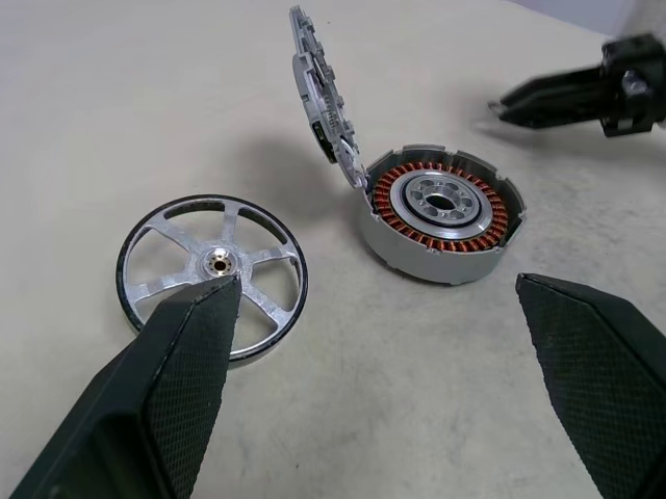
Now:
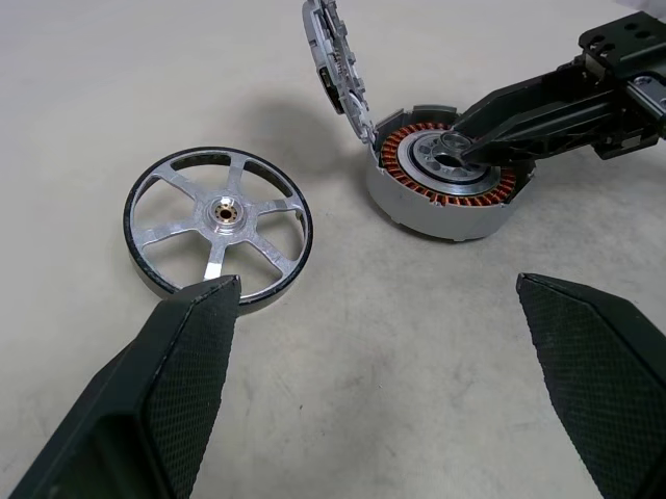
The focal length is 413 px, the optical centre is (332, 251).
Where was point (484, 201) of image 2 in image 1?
[478, 244]
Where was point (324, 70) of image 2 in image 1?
[317, 124]
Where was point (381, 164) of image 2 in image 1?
[375, 210]
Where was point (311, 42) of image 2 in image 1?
[303, 96]
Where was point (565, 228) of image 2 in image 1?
[558, 267]
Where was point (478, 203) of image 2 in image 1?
[472, 247]
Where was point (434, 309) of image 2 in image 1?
[430, 356]
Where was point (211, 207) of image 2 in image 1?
[205, 259]
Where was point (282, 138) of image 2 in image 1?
[275, 180]
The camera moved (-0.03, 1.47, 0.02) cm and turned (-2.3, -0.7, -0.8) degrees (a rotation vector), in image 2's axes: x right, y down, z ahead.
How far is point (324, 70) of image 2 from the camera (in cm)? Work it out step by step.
Same point in image 1: (317, 124)
Lens distortion: small
With the camera's turn undone = (317, 124) rotated by (2.3, 0.7, 0.8) degrees = (324, 105)
Disparity in y = 105 - 70 = 35 px
Pixels from centre = 105 - 251 = -146 px
Depth = (focal length × move down - pixels from centre × move ahead) / disparity = (413 × 1.47 - (-146) × 0.02) / 35 = (607.11 - (-2.92)) / 35 = 610.03 / 35 = 17.4 cm
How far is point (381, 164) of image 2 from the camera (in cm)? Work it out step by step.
Same point in image 1: (375, 210)
Lens distortion: small
With the camera's turn undone = (375, 210) rotated by (2.3, 0.7, 0.8) degrees = (381, 194)
Disparity in y = 194 - 164 = 30 px
Pixels from centre = 194 - 251 = -57 px
Depth = (focal length × move down - pixels from centre × move ahead) / disparity = (413 × 1.47 - (-57) × 0.02) / 30 = (607.11 - (-1.14)) / 30 = 608.25 / 30 = 20.3 cm
